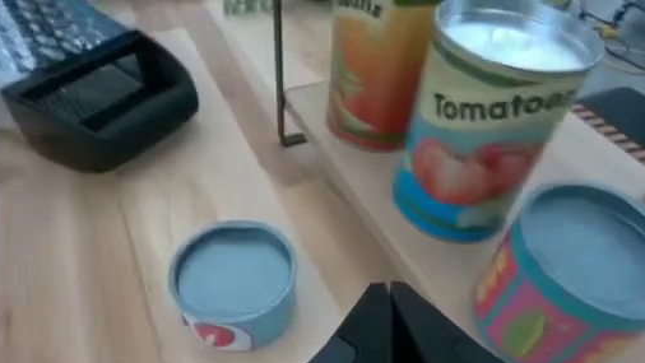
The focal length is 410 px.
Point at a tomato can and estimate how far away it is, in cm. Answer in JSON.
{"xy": [491, 121], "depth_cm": 16.4}
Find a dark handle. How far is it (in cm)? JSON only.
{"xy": [72, 64], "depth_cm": 30.3}
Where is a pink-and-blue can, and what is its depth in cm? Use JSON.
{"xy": [588, 287], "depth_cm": 14.6}
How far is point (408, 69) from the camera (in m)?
0.22
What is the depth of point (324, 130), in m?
0.28
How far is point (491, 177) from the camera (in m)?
0.19
